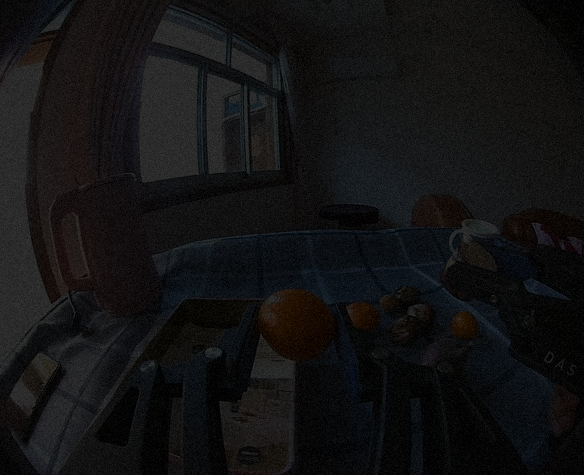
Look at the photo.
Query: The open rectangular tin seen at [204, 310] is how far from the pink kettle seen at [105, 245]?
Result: 7.8 in.
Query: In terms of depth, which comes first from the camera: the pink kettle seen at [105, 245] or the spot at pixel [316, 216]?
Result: The pink kettle seen at [105, 245].
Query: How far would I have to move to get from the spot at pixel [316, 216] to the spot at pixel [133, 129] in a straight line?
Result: 86.8 in.
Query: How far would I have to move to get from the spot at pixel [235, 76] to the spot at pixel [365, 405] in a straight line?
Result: 83.7 in.
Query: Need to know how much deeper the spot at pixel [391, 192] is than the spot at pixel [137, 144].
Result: 59.0 in.
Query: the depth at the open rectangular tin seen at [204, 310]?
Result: 10.7 in.
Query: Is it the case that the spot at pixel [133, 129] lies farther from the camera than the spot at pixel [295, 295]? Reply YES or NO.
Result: YES.
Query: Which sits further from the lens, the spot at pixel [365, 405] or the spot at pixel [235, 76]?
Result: The spot at pixel [235, 76].
